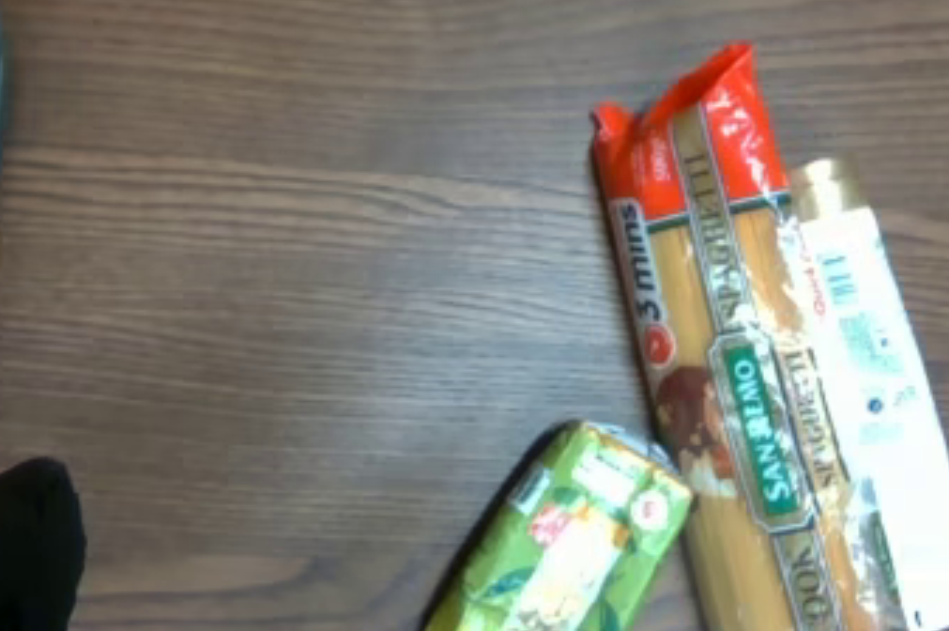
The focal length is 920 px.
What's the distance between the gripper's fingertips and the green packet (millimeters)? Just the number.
288
